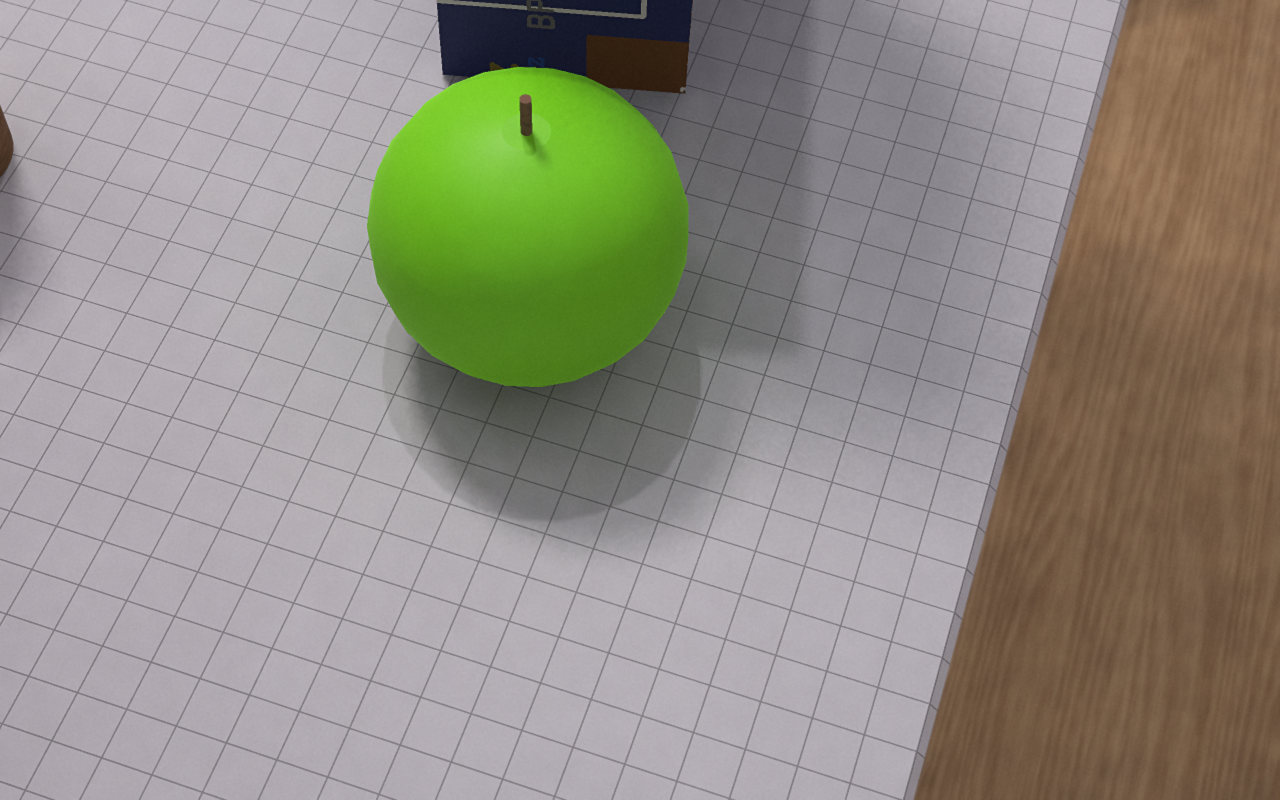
1. Please identify which of point (73,641) and point (449,72) is nearest the camera.
Point (73,641) sits closer.
2. Point (631,96) closer than 200 millimetres to the lens?
No.
3. Calculate the distance from point (611,236) to point (449,72). (Unit: millimeters)
roughly 115 millimetres
4. How far from the camera would you say point (872,734) is, in millimeters?
I'd say 400 millimetres.
5. Find the distance between point (817,329) and the camera. (Unit: millimeters)
About 455 millimetres from the camera.
6. Give me the depth of point (139,273). (Unit: millimeters)
I'd estimate 458 millimetres.
7. What's the depth to point (611,236), in millimeters?
It's about 398 millimetres away.
